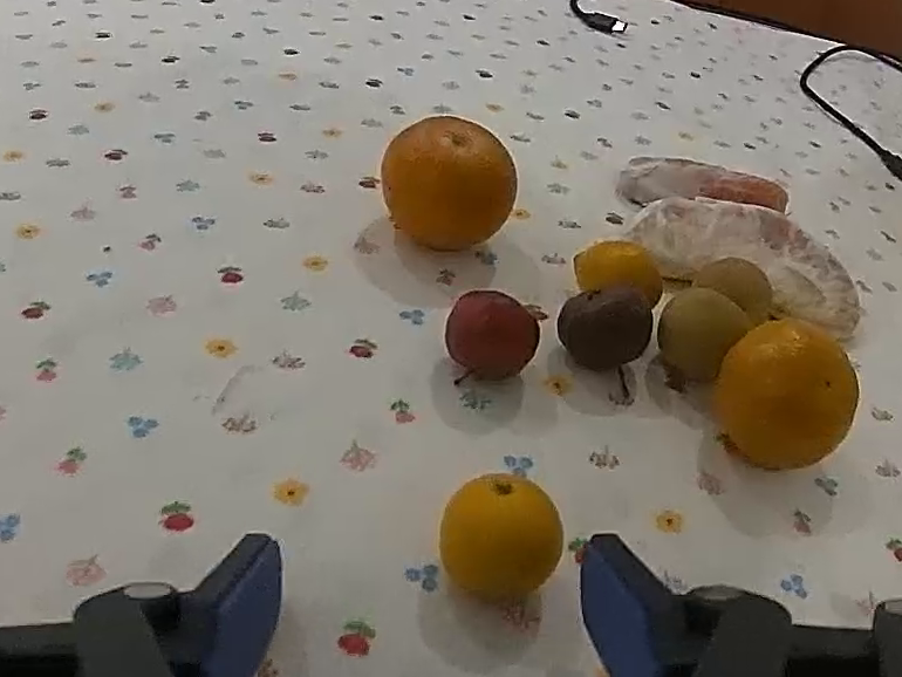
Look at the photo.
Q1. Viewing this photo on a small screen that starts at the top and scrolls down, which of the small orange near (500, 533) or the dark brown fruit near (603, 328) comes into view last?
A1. The small orange.

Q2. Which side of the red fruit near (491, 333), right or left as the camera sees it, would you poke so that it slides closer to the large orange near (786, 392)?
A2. Left.

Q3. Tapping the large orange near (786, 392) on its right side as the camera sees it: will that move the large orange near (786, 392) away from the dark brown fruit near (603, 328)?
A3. No.

